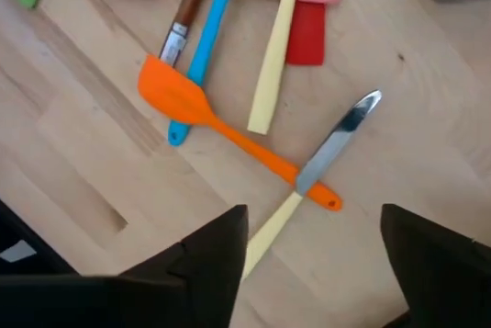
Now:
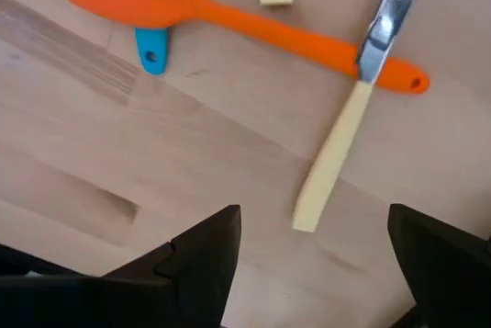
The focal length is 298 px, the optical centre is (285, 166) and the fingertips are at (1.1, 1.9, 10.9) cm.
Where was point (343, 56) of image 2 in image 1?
[289, 172]
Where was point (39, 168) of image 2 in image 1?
[72, 173]
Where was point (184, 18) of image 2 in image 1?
[201, 123]
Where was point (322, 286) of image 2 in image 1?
out of view
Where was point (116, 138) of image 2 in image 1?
[132, 173]
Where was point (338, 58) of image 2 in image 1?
[286, 173]
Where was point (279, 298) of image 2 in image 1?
out of view
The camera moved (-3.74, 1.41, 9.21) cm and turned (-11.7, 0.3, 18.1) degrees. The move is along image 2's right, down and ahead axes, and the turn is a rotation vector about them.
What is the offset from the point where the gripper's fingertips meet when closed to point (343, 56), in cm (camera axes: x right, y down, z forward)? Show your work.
Same point in image 1: (289, 172)
Lens distortion: small
Without the rotation = (289, 172) rotated by (11.7, -0.3, -18.1) degrees = (280, 110)
Disparity in x = 280 - 343 = -63 px
Pixels from centre = 280 - 285 = -5 px
Depth = (focal length * move right - pixels from centre * move ahead) / disparity = (298 * (-3.74) - (-5) * 9.21) / (-63) = (-1114.52 - (-46.05)) / (-63) = -1068.47 / (-63) = 17.0 cm
Right of the camera = (x - centre x) * depth / focal length = (343 - 285) * 17.0 / 298 = 3.3 cm
Down from the camera = (y - centre y) * depth / focal length = (56 - 166) * 17.0 / 298 = -6.3 cm
From the fingertips = (right, down, depth) - fingertips = (3.3, -6.3, 17.0) - (1.1, 1.9, 10.9) = (2.2, -8.2, 6.1) cm
If I closed now, would that point be between the fingertips? no
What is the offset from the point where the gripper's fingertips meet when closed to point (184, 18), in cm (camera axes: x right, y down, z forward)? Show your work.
Same point in image 1: (201, 123)
Lens distortion: small
Without the rotation = (201, 123) rotated by (11.7, -0.3, -18.1) degrees = (176, 90)
Disparity in y = 90 - 18 = 72 px
Pixels from centre = 90 - 166 = -76 px
Depth = (focal length * move down - pixels from centre * move ahead) / disparity = (298 * 1.41 - (-76) * 9.21) / 72 = (420.18 - (-699.96)) / 72 = 1120.14 / 72 = 15.6 cm
Right of the camera = (x - centre x) * depth / focal length = (184 - 285) * 15.6 / 298 = -5.3 cm
Down from the camera = (y - centre y) * depth / focal length = (18 - 166) * 15.6 / 298 = -7.7 cm
From the fingertips = (right, down, depth) - fingertips = (-5.3, -7.7, 15.6) - (1.1, 1.9, 10.9) = (-6.4, -9.6, 4.7) cm
If I closed now, would that point be between the fingertips? no
